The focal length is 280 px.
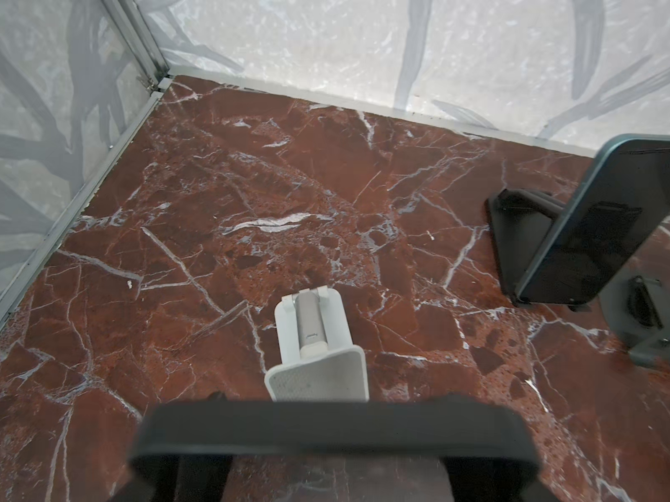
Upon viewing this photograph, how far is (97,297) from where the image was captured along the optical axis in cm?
29.0

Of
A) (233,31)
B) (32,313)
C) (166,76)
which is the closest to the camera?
(32,313)

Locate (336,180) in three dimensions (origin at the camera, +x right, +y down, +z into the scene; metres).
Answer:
(0.001, -0.081, 0.346)

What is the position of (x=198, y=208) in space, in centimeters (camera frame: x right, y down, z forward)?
(-15.9, -4.6, 33.1)

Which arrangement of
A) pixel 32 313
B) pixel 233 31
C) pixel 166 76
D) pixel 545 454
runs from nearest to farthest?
pixel 545 454, pixel 32 313, pixel 233 31, pixel 166 76

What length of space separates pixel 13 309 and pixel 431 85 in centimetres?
54.7

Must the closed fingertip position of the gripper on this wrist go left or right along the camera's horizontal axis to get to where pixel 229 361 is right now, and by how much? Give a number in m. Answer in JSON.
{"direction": "left", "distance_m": 0.099}

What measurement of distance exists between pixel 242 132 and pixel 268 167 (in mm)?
68

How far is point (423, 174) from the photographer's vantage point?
349mm

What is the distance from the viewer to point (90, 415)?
0.250 m

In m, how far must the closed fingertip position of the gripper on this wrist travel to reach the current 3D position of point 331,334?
0.170

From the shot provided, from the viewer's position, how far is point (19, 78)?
31.5 centimetres

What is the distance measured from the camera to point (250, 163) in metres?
0.356

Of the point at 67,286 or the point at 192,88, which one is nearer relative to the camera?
the point at 67,286

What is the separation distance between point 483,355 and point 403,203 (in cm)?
17.1

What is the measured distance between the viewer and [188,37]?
0.412 meters

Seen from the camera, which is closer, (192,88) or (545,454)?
(545,454)

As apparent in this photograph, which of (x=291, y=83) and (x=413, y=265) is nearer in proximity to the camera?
(x=413, y=265)

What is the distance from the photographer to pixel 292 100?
0.400m

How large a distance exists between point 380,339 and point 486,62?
13.00 inches

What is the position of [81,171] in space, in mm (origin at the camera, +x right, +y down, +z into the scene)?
(-355, -104, 398)

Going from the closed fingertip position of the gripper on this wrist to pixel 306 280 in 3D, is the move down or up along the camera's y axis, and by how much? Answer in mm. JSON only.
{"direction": "up", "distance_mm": 21}

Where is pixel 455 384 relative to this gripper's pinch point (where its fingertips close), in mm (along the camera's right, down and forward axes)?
(110, 64, 162)

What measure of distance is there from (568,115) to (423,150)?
194mm

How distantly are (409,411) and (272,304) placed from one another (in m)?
0.253

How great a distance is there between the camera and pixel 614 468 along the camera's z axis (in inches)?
9.10

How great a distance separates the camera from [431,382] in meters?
0.257
